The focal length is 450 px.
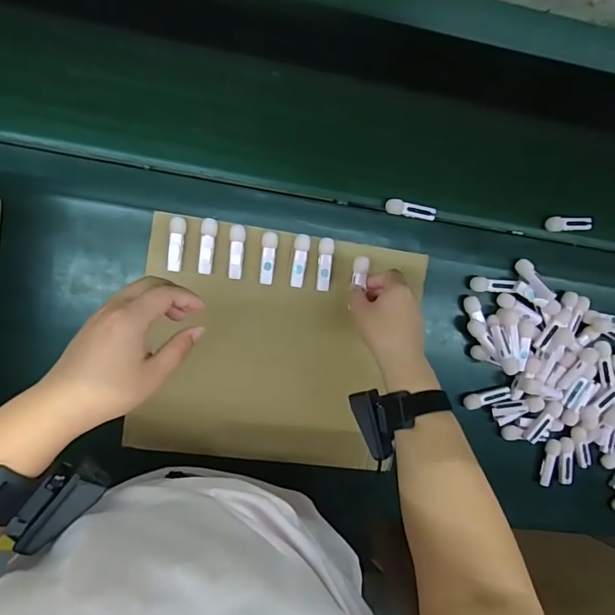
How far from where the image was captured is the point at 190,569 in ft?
0.872

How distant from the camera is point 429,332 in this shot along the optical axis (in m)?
0.604

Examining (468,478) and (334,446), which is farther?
(334,446)

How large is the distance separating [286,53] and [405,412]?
0.451m

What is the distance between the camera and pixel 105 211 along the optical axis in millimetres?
545

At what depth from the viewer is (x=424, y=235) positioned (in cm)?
59.5

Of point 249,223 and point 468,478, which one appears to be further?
point 249,223

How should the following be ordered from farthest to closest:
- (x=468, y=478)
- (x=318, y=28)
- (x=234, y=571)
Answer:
(x=318, y=28) > (x=468, y=478) > (x=234, y=571)

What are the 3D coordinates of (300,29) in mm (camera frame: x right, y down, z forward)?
(-9, -337, 549)

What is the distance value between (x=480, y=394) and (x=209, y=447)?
0.365 meters

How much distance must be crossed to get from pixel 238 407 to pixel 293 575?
0.327 meters

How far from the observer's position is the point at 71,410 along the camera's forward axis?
308 millimetres

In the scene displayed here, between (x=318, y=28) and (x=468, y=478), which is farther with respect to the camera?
(x=318, y=28)

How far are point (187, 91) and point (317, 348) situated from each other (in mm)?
383

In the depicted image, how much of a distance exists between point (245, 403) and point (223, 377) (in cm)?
4.4

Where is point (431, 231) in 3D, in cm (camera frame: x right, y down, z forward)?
(16.2, -10.0, 59.5)

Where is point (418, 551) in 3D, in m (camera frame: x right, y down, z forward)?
(0.094, 0.207, 0.385)

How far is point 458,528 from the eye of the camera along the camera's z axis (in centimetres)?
36.6

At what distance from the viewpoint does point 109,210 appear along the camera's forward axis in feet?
1.786

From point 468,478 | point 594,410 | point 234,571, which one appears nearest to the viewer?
point 234,571

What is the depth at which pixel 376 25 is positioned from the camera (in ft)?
1.818

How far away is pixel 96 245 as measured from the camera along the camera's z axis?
0.548m

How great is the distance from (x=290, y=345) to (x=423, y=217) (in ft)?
0.787
